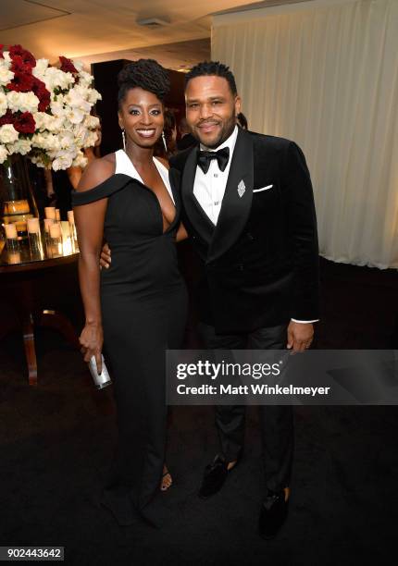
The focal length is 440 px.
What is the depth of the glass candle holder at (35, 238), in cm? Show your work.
Edges: (32, 217), (38, 260)
Actual span ≈ 27.6 cm
Apparent span = √((38 − 32)² + (260 − 217)²) = 43 px
Distance from the camera = focal length × actual span ÷ apparent span = 440 × 27.6 ÷ 43 = 282.4 cm
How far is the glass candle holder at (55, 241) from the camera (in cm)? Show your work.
Edges: (55, 222), (54, 257)
Actual span ≈ 23.5 cm
Apparent span = √((55 − 54)² + (257 − 222)²) = 35 px
Distance from the camera = focal length × actual span ÷ apparent span = 440 × 23.5 ÷ 35 = 295.4 cm
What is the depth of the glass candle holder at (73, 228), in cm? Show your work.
Edges: (69, 210), (76, 252)
Actual span ≈ 30.5 cm
Apparent span = √((76 − 69)² + (252 − 210)²) = 43 px
Distance from the camera = focal length × actual span ÷ apparent span = 440 × 30.5 ÷ 43 = 312.1 cm
